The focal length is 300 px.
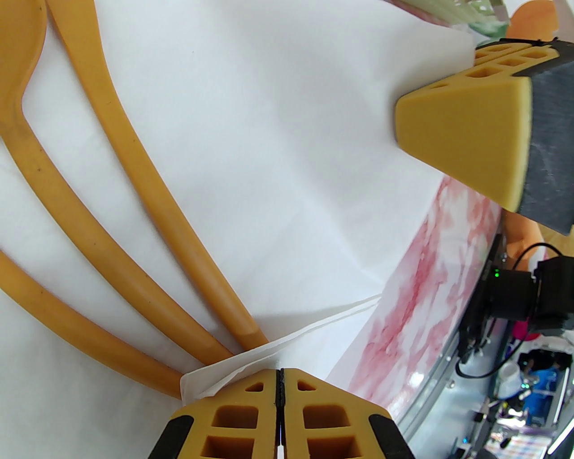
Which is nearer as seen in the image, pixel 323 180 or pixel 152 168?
pixel 152 168

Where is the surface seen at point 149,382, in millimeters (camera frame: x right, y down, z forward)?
(-36, 42, 70)

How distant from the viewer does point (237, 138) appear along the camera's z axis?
85 millimetres

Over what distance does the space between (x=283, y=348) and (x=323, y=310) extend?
0.023 m

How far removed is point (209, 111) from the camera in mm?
79

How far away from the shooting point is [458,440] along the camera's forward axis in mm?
415

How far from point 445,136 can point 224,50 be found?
0.067 meters

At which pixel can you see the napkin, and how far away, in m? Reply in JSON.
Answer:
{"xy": [291, 156], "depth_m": 0.096}

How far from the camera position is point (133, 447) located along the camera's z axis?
66 millimetres

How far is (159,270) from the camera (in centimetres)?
7.5

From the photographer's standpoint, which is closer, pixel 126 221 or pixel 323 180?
pixel 126 221

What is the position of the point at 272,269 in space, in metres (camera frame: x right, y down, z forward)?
(-0.002, 0.012, 0.097)

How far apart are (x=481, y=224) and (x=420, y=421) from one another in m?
0.217

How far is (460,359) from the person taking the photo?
0.261 metres

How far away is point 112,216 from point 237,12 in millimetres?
69

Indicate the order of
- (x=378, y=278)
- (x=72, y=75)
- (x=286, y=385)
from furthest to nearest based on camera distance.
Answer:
(x=378, y=278) → (x=286, y=385) → (x=72, y=75)

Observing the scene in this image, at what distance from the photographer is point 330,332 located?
0.117 m

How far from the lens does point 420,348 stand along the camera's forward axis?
0.185 metres
